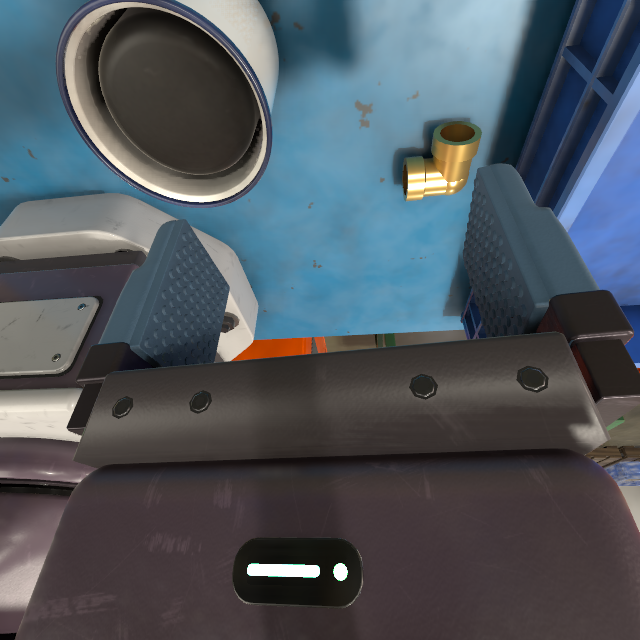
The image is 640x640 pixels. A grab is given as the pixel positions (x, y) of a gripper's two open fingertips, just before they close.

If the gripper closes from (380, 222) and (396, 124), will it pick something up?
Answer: No

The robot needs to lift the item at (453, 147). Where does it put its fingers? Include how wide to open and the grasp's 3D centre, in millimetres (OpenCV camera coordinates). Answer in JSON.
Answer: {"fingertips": [[437, 93], [444, 202]], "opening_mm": 81, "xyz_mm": [83, -113, 240]}

